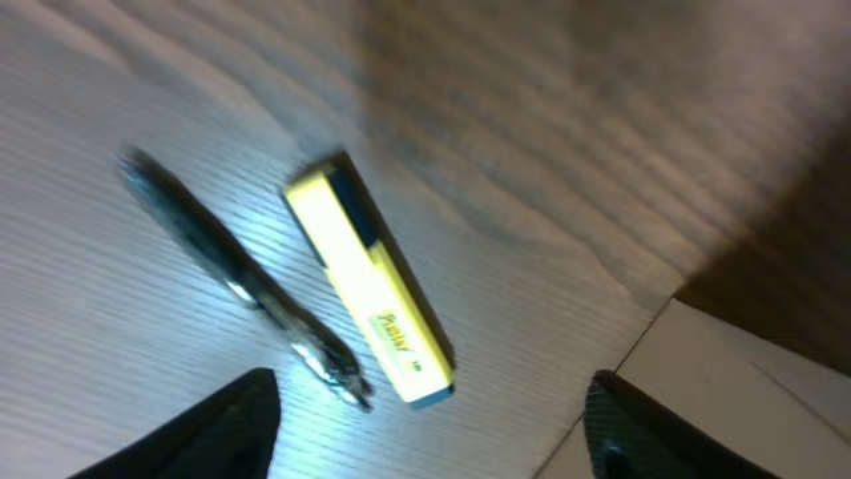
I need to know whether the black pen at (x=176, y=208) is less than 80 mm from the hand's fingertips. No.
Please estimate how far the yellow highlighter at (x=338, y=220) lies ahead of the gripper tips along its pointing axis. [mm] 73 mm.
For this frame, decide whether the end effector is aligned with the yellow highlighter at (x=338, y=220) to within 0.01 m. No.
